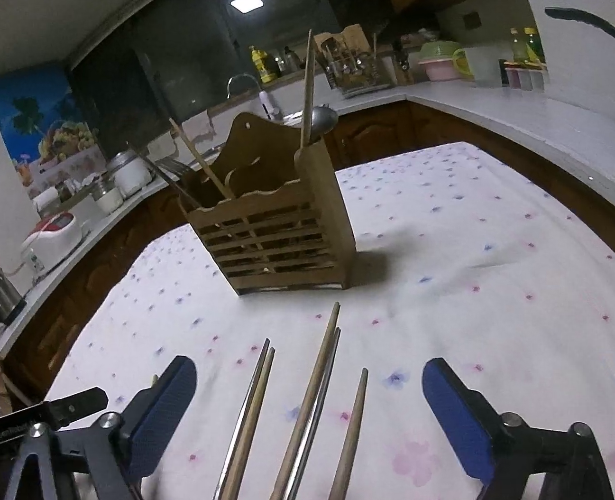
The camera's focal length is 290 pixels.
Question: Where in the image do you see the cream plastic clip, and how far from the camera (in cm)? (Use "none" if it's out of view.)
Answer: none

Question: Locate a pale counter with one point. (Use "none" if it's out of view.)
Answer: [515, 113]

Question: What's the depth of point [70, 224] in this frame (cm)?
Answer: 99.6

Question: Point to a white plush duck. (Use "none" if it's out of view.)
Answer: none

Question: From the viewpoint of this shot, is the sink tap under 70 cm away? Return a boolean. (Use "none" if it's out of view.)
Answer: False

